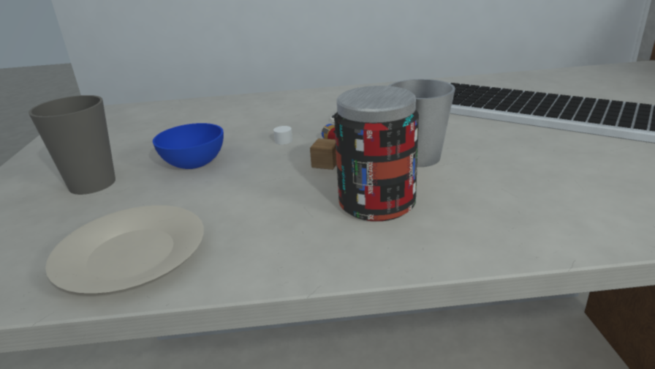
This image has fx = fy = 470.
Question: farther from camera: the jar located at [376, 151] than point [468, 102]? Return a boolean.
Answer: False

Question: So how far away from us is the bowl located at [187, 140] in this picture?
Answer: 69.9 centimeters

Question: Identify the one closer to the camera: the plate located at [124, 249] or the block located at [323, 154].
Answer: The plate

Question: Work out how far point [177, 155] is from the camera's viewpoint.
Answer: 61.9 centimeters

Question: what is distance of point [496, 101] to the camera
Answer: 78.1 centimeters

